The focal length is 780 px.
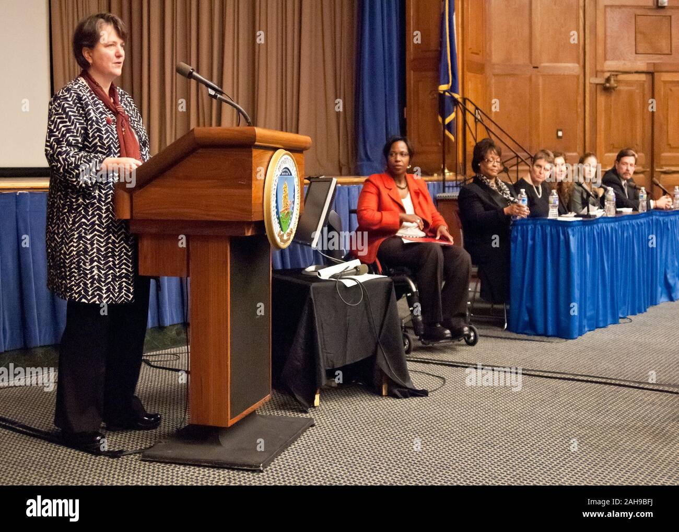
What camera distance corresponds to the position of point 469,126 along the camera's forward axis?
25.1 feet

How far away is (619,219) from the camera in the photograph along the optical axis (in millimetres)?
5223

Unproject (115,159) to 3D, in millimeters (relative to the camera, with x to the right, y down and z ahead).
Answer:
(-721, -342, 2521)

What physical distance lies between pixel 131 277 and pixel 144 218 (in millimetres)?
284

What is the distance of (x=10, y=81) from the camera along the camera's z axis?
6.00 metres

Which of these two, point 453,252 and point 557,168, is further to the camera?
point 557,168

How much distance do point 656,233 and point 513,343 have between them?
201 centimetres

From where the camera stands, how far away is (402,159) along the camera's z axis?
15.6 feet

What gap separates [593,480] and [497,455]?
1.17 feet

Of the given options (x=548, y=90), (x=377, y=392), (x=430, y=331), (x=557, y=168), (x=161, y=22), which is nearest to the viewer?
(x=377, y=392)

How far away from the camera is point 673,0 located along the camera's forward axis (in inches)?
358

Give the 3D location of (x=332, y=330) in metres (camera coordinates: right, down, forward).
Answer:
(-0.03, 0.28, 3.36)

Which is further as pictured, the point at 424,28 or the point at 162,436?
the point at 424,28

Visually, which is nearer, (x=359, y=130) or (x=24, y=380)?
(x=24, y=380)

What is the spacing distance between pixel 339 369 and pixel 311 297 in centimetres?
58

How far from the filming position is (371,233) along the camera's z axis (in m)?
4.68

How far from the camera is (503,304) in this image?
5.18 metres

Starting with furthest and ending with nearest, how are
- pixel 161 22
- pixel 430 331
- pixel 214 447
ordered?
pixel 161 22, pixel 430 331, pixel 214 447

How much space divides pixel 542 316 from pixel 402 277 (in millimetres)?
1095

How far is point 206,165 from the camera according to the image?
2.38 m

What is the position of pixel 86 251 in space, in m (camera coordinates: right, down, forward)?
(-0.83, -0.05, 2.59)

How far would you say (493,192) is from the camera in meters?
5.21

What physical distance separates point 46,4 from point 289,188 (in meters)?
4.69
